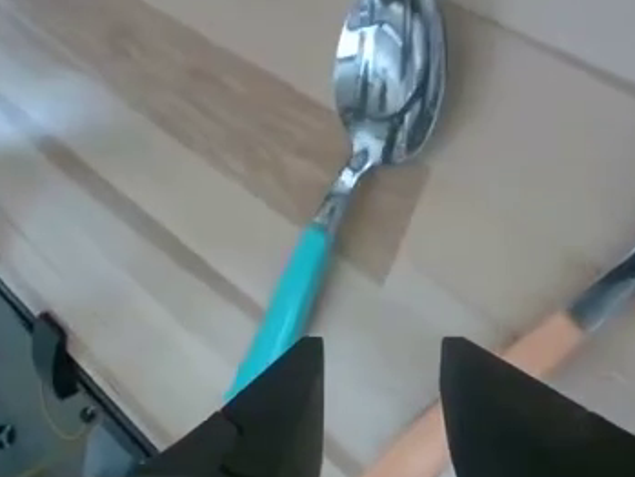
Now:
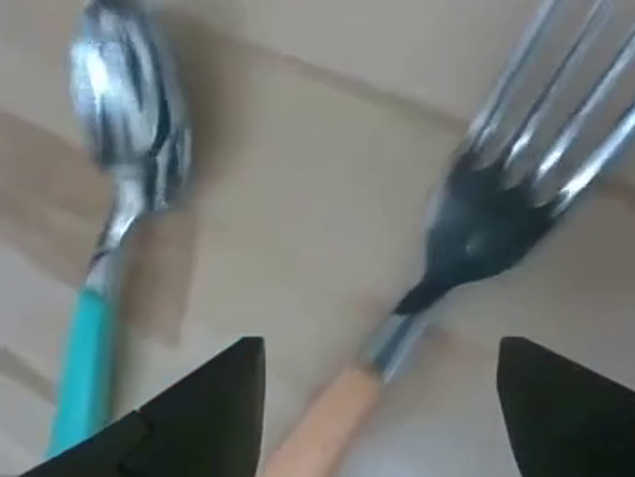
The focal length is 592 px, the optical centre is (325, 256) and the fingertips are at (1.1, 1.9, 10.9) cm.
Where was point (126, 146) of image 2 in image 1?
[378, 106]
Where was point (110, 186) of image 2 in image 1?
[350, 139]
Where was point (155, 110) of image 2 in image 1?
[416, 77]
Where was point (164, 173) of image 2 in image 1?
[406, 133]
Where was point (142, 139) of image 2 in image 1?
[395, 102]
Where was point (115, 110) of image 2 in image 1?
[377, 73]
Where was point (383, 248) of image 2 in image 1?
[600, 220]
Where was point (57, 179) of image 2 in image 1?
[295, 127]
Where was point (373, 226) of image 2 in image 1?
[597, 199]
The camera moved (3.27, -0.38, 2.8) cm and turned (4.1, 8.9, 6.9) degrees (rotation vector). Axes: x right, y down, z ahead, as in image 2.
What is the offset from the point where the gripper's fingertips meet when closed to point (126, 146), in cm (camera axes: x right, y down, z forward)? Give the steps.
In image 1: (378, 106)
Lens distortion: small
With the camera's turn undone = (378, 106) rotated by (-4.1, -8.9, -6.9) degrees = (270, 151)
Shift in x = 270 - 126 = 144 px
Pixels from centre = 270 - 325 = -55 px
Depth = (focal length * move right - pixels from centre * move ahead) / shift = (592 * 3.27 - (-55) * 2.8) / 144 = (1935.84 - (-154)) / 144 = 2089.84 / 144 = 14.5 cm
Right of the camera = (x - centre x) * depth / focal length = (126 - 325) * 14.5 / 592 = -4.9 cm
Down from the camera = (y - centre y) * depth / focal length = (146 - 256) * 14.5 / 592 = -2.7 cm
From the fingertips = (right, down, depth) - fingertips = (-4.9, -2.7, 14.5) - (1.1, 1.9, 10.9) = (-6.0, -4.6, 3.6) cm
Between the fingers? no
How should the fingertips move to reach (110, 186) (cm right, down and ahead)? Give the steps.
In image 1: (350, 139)
Lens distortion: small
With the camera's turn undone = (350, 139) rotated by (-4.1, -8.9, -6.9) degrees = (246, 185)
Shift in x = 246 - 110 = 136 px
Pixels from centre = 246 - 325 = -79 px
Depth = (focal length * move right - pixels from centre * move ahead) / shift = (592 * 3.27 - (-79) * 2.8) / 136 = (1935.84 - (-221.2)) / 136 = 2157.04 / 136 = 15.9 cm
Right of the camera = (x - centre x) * depth / focal length = (110 - 325) * 15.9 / 592 = -5.8 cm
Down from the camera = (y - centre y) * depth / focal length = (186 - 256) * 15.9 / 592 = -1.9 cm
From the fingertips = (right, down, depth) - fingertips = (-5.8, -1.9, 15.9) - (1.1, 1.9, 10.9) = (-6.9, -3.8, 5.0) cm
Between the fingers? no
